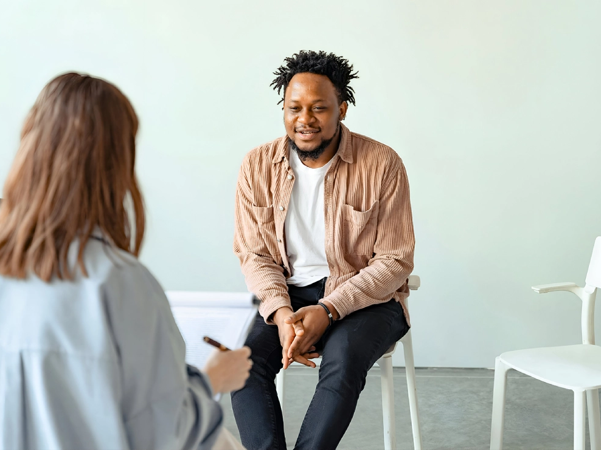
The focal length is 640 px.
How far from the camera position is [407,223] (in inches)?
79.1

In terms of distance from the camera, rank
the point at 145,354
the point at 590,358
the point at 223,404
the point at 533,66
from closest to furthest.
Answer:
1. the point at 145,354
2. the point at 223,404
3. the point at 590,358
4. the point at 533,66

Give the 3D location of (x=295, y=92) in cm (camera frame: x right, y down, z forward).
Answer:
(-1, -41, 198)

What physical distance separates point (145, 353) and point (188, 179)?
2.03 metres

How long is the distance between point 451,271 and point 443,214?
0.26 m

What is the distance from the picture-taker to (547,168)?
107 inches

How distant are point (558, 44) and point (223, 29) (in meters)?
1.41

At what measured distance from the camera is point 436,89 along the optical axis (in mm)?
2696

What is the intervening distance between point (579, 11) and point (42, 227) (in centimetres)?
243

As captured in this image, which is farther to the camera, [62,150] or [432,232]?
[432,232]

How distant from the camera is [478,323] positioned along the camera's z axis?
286cm

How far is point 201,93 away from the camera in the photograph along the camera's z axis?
279cm

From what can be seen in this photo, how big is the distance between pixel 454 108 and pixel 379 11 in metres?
0.52

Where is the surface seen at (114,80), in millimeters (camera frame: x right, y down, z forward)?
(-813, -633, 2795)

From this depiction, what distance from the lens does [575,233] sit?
2741mm

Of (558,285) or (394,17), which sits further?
(394,17)

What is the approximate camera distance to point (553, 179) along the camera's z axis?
2.71 metres

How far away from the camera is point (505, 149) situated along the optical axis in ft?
8.89

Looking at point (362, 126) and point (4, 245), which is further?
point (362, 126)

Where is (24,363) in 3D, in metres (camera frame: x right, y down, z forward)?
(-0.38, 0.19, 0.87)

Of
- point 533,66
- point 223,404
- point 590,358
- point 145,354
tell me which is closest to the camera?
point 145,354

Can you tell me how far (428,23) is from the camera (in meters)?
2.65

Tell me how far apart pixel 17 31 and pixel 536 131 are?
2.28 m
